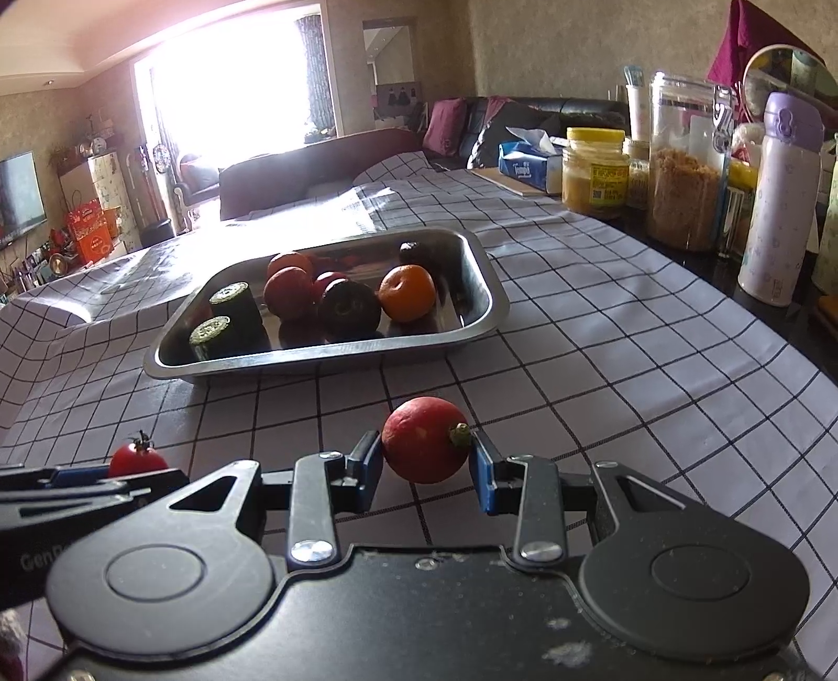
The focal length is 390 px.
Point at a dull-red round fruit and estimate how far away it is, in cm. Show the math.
Position in the image: (426, 439)
Opposite edges: (421, 397), (428, 484)
Size in pixels = sqrt((428 - 421)^2 + (484 - 397)^2) = 87 px
Physical size ≈ 3.1 cm
Depth = focal length * physical size / size in pixels = 390 * 3.1 / 87 = 13.9 cm
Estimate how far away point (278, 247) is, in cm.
40.9
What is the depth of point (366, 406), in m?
0.216
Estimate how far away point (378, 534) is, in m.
0.151
